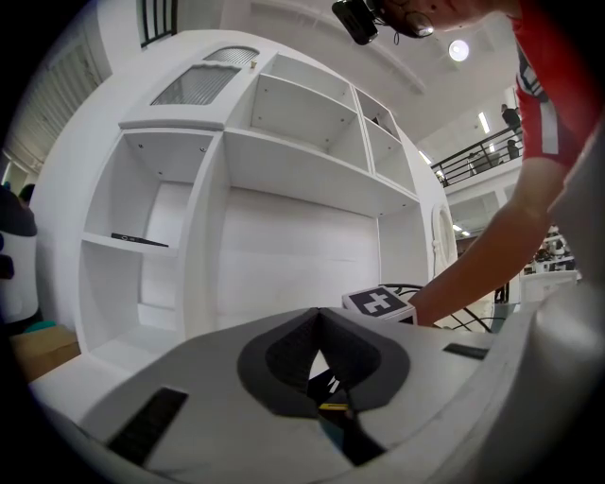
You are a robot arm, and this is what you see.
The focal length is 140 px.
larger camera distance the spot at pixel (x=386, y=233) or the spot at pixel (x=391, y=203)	the spot at pixel (x=386, y=233)
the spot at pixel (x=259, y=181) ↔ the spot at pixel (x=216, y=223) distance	6.3 in
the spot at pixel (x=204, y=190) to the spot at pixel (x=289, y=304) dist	15.6 in
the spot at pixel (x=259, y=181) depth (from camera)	14.6 in
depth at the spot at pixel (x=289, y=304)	17.5 in
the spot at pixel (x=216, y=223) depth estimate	13.1 in
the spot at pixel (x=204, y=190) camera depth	8.5 in
